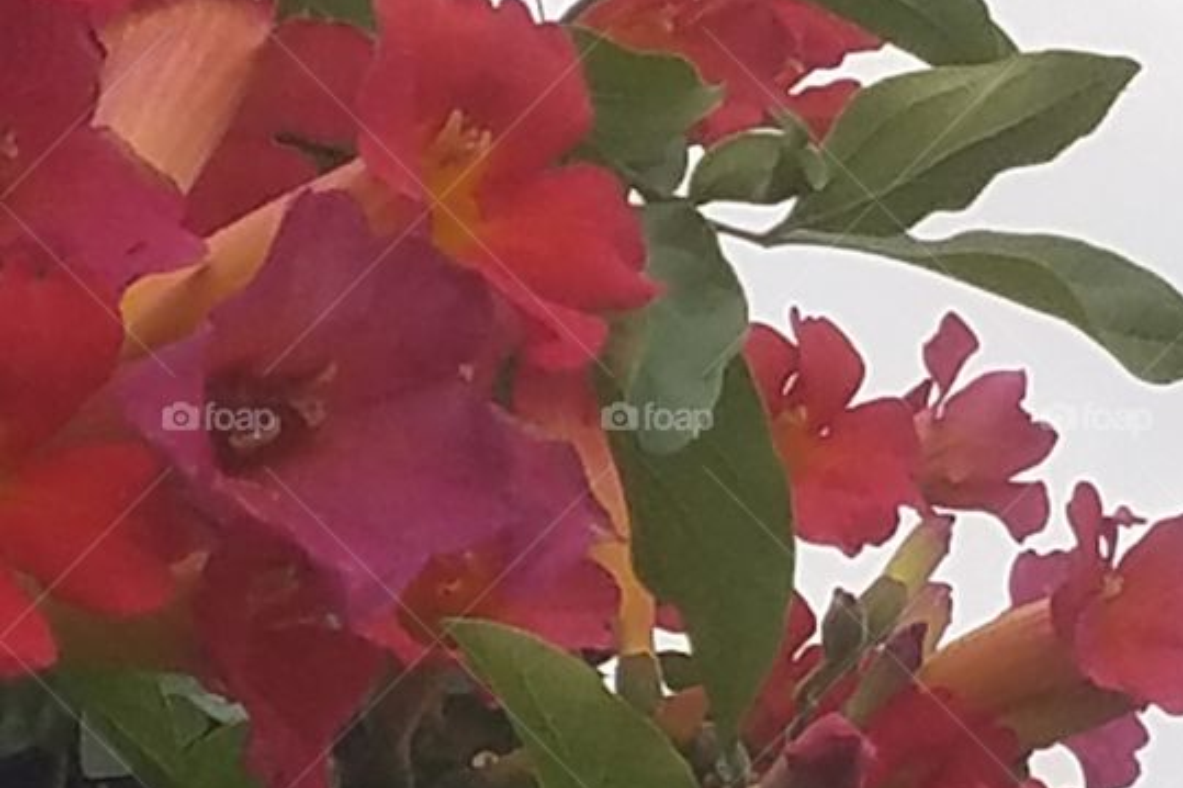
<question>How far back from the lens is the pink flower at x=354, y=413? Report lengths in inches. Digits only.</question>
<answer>22.8</answer>
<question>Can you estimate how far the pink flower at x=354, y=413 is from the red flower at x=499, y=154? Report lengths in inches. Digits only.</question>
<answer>2.4</answer>
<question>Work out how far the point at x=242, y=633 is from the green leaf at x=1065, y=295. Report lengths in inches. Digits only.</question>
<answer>9.1</answer>
